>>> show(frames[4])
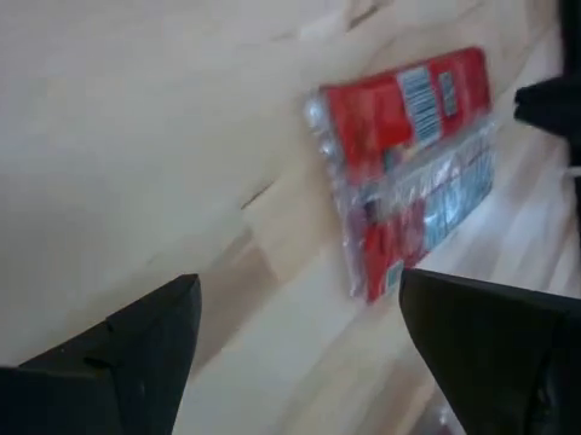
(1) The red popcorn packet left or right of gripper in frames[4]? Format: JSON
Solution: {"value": "right"}
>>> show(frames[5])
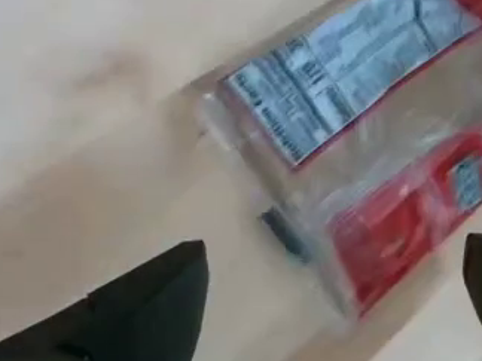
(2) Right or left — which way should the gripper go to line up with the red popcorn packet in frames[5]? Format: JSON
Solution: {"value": "right"}
